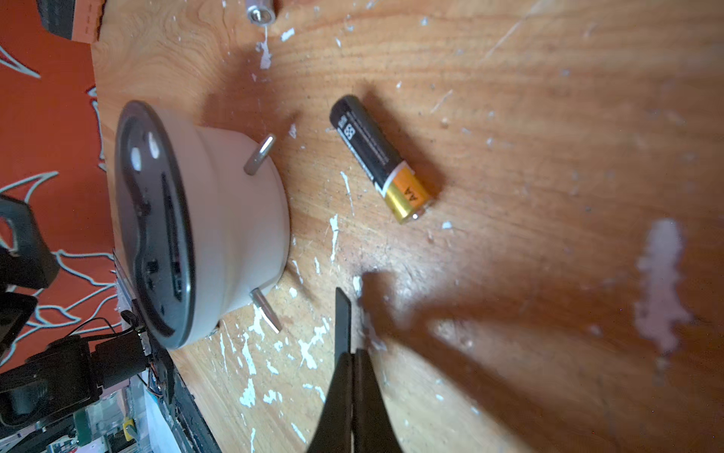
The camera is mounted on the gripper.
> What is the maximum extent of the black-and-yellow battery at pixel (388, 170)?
roughly 49 mm
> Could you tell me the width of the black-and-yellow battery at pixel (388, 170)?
roughly 12 mm
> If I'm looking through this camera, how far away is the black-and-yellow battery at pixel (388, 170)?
roughly 84 mm
